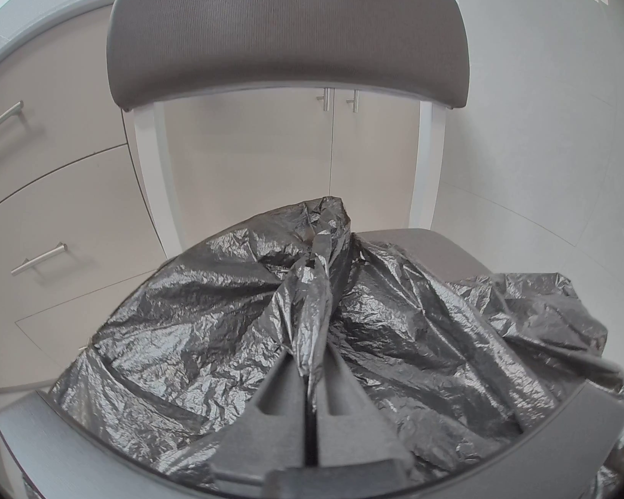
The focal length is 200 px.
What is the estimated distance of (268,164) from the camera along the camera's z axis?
1.127ft

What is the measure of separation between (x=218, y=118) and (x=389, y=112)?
42.7cm

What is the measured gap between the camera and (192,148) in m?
0.25

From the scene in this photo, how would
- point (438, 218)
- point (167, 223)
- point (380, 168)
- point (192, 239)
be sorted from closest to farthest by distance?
point (167, 223) → point (192, 239) → point (380, 168) → point (438, 218)

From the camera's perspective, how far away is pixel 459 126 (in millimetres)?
459

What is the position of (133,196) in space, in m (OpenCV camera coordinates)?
(-0.276, -0.077, 0.232)

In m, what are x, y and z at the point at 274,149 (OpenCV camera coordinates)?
(-0.069, -0.185, 0.334)

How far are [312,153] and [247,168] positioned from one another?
144mm

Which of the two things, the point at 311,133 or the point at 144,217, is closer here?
the point at 144,217

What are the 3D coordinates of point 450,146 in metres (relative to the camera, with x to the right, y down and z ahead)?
(0.455, -0.326, 0.511)

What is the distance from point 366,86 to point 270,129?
20.8 cm

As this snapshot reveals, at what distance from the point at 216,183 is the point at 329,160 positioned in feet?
0.82

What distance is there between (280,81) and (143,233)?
313 mm

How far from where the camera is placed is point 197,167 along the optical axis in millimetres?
272

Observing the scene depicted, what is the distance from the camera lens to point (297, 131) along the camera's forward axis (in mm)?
339

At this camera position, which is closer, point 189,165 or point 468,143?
point 189,165

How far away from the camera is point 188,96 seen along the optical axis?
13.8 centimetres

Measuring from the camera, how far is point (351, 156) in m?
0.45

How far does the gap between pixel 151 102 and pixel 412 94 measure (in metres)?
0.27

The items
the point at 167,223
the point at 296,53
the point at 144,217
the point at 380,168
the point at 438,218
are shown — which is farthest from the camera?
the point at 438,218

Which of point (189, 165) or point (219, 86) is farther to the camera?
point (189, 165)

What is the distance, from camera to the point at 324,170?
16.70 inches

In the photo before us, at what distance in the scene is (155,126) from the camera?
139mm
